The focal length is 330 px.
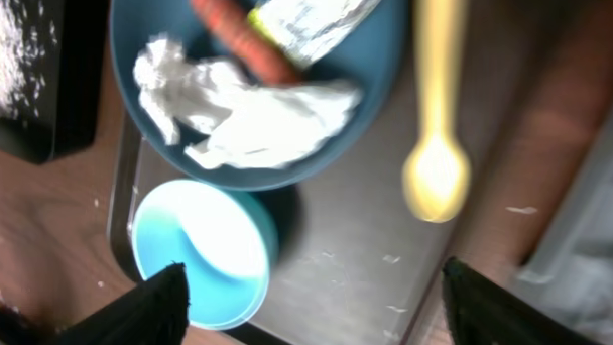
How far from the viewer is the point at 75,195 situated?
1.148ft

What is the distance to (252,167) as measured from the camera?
0.225 meters

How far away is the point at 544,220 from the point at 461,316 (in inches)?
6.85

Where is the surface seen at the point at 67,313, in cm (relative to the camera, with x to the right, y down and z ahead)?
(-28.9, 17.0, 39.4)

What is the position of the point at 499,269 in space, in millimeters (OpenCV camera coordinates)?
(135, 68, 227)

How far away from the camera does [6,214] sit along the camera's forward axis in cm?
39.4

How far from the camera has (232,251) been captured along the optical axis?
294mm

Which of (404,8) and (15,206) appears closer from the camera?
(404,8)

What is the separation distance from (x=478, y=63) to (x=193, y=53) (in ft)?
0.698

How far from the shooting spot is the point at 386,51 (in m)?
0.184

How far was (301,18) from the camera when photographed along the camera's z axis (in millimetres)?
217

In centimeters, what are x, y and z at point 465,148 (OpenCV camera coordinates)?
(10.7, -1.6, 21.9)

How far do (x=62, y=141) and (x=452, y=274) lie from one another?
335 millimetres

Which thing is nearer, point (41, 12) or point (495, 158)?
point (495, 158)

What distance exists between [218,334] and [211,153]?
200mm

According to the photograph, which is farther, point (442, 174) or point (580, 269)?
point (442, 174)

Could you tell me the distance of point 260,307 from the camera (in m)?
0.296

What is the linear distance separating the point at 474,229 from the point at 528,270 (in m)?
0.039

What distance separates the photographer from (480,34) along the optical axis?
0.670ft

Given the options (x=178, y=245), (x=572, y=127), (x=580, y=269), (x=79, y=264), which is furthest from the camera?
(x=79, y=264)

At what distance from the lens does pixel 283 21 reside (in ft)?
0.716

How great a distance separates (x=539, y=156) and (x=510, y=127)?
27 millimetres

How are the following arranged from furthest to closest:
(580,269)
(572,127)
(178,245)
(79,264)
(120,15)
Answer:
(79,264)
(178,245)
(120,15)
(572,127)
(580,269)
